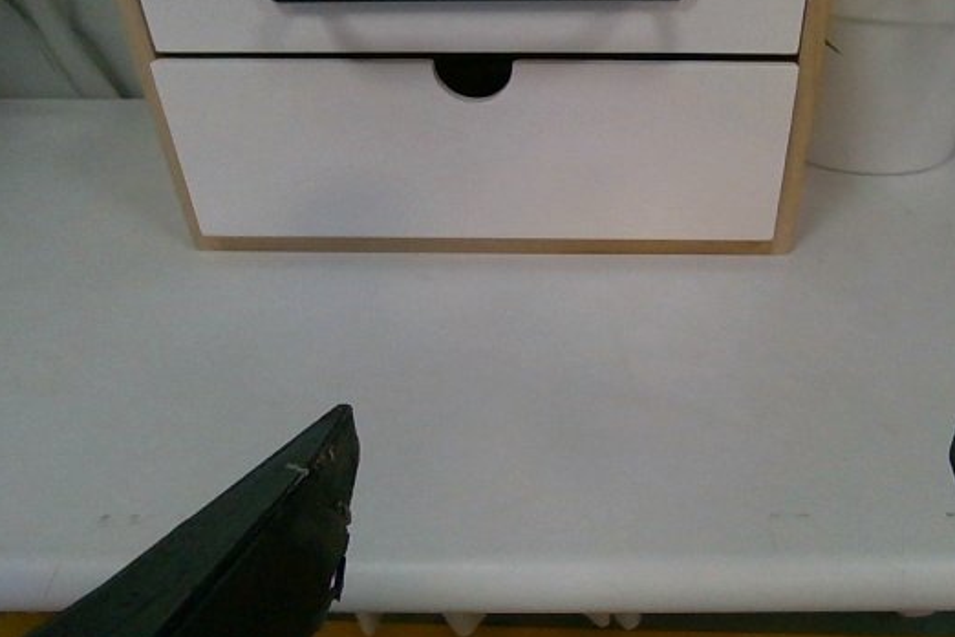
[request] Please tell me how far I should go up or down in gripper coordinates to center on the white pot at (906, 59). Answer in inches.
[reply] Shift 2.0 inches down.
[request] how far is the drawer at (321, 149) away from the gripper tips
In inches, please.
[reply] Around 13.0 inches to the drawer at (321, 149).
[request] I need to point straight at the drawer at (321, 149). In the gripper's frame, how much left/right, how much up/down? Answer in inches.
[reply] Go 5.8 inches to the left and 2.9 inches down.
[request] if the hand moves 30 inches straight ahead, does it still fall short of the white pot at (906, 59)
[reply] No.
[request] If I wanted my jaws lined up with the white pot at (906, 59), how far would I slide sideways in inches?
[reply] Just about 7.8 inches to the right.
